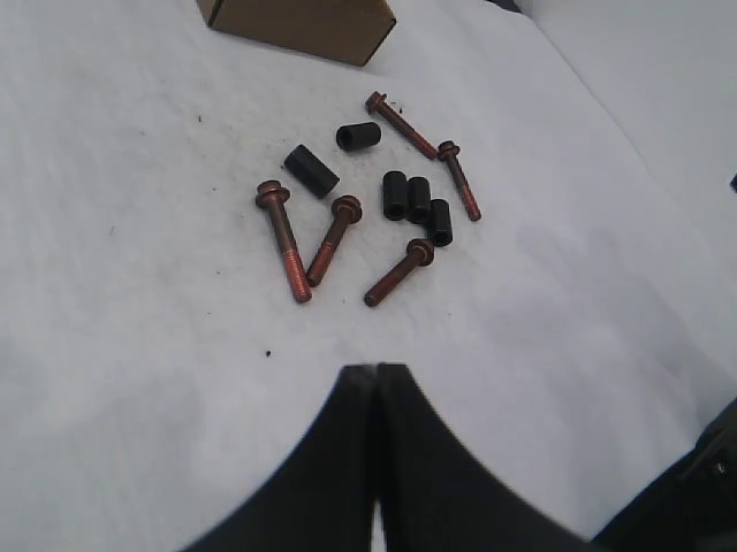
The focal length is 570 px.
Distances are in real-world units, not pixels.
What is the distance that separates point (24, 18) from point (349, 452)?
13.00 inches

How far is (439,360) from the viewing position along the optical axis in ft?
1.14

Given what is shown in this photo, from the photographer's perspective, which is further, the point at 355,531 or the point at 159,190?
the point at 159,190

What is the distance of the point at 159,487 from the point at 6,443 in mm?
55

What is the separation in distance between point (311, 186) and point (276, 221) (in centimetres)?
5.1

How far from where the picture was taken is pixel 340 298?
0.33 m

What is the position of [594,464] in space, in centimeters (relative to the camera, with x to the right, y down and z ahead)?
(14.8, 14.0, 37.8)

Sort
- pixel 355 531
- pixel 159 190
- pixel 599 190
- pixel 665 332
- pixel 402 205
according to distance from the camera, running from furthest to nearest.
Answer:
pixel 599 190 > pixel 665 332 > pixel 402 205 > pixel 159 190 > pixel 355 531

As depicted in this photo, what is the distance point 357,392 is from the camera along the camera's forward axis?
0.334ft

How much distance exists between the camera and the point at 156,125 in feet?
1.05

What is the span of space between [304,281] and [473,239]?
18.0 centimetres

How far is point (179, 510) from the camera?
21.8 cm

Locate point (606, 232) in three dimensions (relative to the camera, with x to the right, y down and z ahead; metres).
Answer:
(0.248, -0.020, 0.600)

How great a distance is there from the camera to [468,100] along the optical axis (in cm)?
58.6

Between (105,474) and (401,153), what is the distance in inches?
12.48

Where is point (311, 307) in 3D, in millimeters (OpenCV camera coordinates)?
(-32, 31, 311)

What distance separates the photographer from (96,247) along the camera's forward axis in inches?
10.16

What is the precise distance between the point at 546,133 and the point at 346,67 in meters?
0.29

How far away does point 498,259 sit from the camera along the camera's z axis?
44.9 centimetres

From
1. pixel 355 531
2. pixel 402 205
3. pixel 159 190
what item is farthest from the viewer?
pixel 402 205

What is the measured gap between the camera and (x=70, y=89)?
30.0 cm

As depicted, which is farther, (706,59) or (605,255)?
(706,59)
